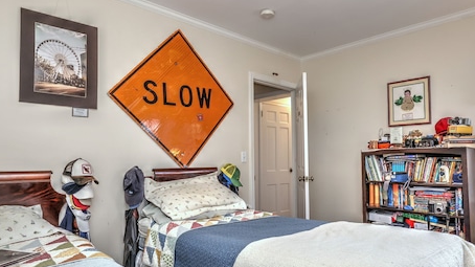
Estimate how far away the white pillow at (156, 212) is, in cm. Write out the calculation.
Edge pixels: (143, 204), (172, 220)
Actual span ≈ 25.9 cm
Span in pixels = √((172 − 143)² + (220 − 204)²) = 33 px
Focal length ≈ 310 px
Distance = focal length × actual span ÷ span in pixels = 310 × 25.9 ÷ 33 = 243.3 cm
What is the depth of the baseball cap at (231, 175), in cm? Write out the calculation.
Edge pixels: (222, 165), (241, 185)
Actual span ≈ 27.9 cm
Span in pixels = √((241 − 222)² + (185 − 165)²) = 28 px
Distance = focal length × actual span ÷ span in pixels = 310 × 27.9 ÷ 28 = 308.9 cm
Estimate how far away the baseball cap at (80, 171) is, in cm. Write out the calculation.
Edge pixels: (62, 181), (98, 181)
Actual span ≈ 26.1 cm
Span in pixels = 98 − 62 = 36 px
Distance = focal length × actual span ÷ span in pixels = 310 × 26.1 ÷ 36 = 224.8 cm
